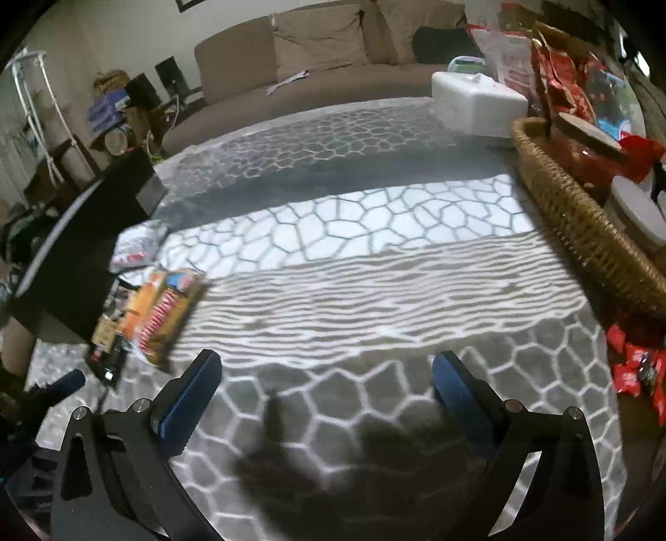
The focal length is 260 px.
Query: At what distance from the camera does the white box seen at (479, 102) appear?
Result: 24.4 cm
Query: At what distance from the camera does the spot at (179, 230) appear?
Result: 31.0 cm
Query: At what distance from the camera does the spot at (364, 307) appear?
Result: 18.1 cm
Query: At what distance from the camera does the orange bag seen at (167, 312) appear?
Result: 18.1 cm
